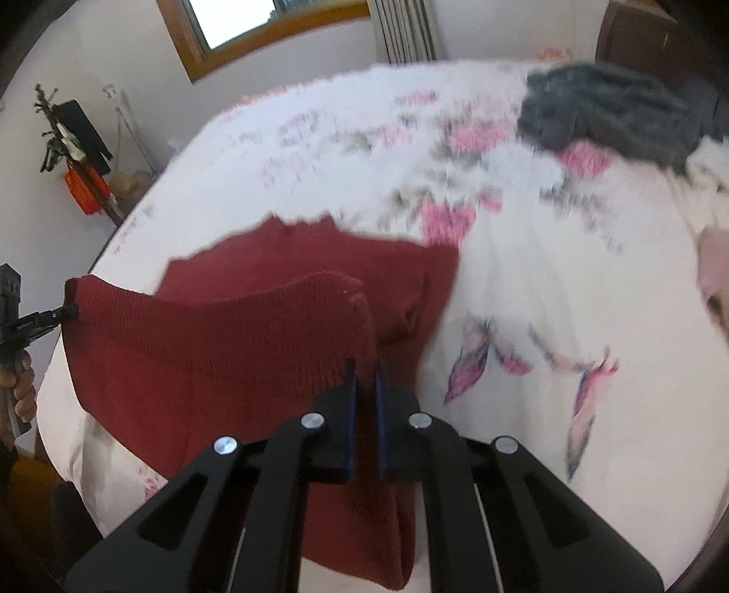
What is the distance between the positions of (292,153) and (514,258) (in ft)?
1.891

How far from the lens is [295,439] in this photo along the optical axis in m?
0.072

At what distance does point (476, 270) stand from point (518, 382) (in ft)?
0.397

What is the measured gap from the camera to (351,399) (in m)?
0.097

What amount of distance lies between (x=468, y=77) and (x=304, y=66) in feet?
4.068

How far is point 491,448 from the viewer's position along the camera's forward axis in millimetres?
68

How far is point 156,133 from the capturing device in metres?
1.630

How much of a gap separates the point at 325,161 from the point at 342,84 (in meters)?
0.647

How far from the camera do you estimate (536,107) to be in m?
0.361

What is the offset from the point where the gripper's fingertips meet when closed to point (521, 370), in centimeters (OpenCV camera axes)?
(12.8, 2.2, 7.4)

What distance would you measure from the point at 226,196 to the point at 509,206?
22.98 inches

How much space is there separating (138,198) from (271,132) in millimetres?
1888

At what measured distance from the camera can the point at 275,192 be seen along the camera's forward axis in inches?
19.89

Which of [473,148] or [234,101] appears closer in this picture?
[473,148]

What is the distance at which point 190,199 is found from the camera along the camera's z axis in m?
0.610

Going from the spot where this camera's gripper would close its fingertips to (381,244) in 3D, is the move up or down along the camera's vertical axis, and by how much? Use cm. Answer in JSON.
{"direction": "up", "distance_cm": 10.1}

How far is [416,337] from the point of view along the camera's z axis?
240 millimetres

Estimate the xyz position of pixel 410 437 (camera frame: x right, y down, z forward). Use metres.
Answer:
(0.013, 0.042, 0.077)

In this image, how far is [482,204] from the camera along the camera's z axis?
320 millimetres

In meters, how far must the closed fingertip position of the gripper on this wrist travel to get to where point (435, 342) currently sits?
0.124

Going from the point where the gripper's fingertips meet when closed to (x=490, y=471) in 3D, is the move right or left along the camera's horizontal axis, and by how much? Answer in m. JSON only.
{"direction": "right", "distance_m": 0.034}

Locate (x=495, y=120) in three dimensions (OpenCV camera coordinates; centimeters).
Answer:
(27.0, -37.5, 44.9)

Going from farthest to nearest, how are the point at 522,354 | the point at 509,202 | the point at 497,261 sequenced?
the point at 509,202 > the point at 497,261 > the point at 522,354

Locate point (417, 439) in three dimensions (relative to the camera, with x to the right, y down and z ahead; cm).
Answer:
(1.5, 4.2, 7.6)

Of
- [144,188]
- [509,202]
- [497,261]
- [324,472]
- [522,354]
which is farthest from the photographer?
[144,188]

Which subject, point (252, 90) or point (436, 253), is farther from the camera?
point (252, 90)
